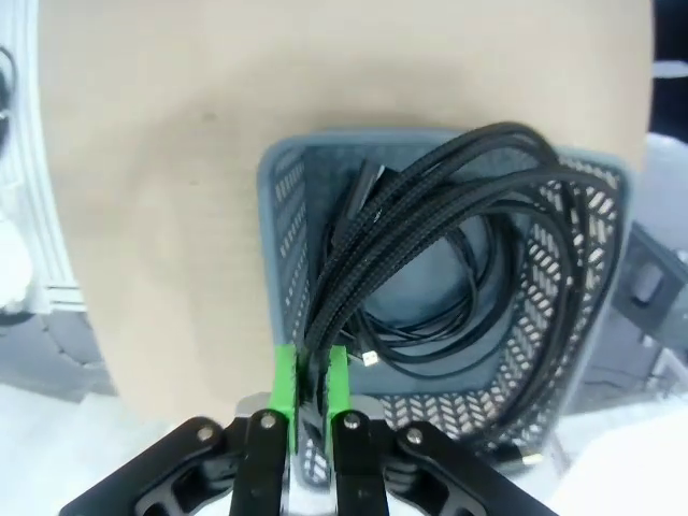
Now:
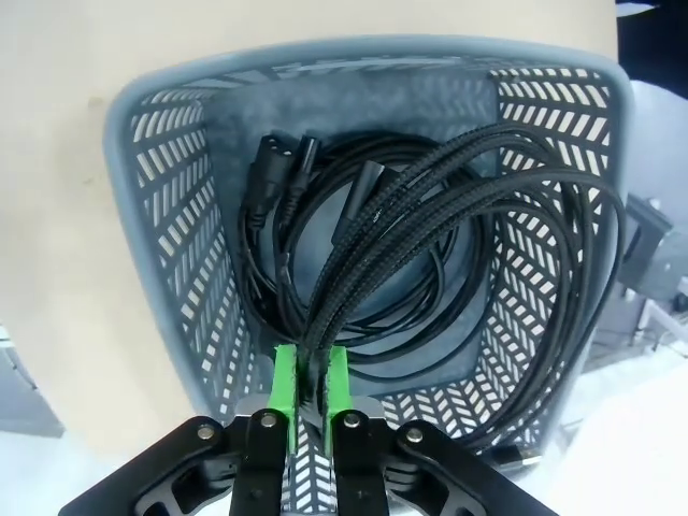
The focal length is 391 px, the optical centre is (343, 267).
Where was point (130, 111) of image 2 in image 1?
[282, 157]
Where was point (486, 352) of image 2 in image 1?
[503, 368]
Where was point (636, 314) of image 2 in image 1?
[652, 360]
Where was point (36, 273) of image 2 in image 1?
[127, 252]
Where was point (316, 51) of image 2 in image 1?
[418, 139]
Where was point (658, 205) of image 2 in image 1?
[684, 258]
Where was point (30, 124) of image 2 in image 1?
[145, 126]
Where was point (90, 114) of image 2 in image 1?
[205, 129]
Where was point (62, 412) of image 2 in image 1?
[120, 377]
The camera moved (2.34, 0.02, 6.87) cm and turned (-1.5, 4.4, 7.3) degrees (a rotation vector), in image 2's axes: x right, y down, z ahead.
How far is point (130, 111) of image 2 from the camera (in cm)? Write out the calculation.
In image 1: (282, 157)
Lens distortion: too large to triangulate
Depth by eye ≈ 11.7 cm
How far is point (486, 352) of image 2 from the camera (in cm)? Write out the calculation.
In image 1: (503, 368)
Lens distortion: too large to triangulate
Depth by eye ≈ 33.2 cm
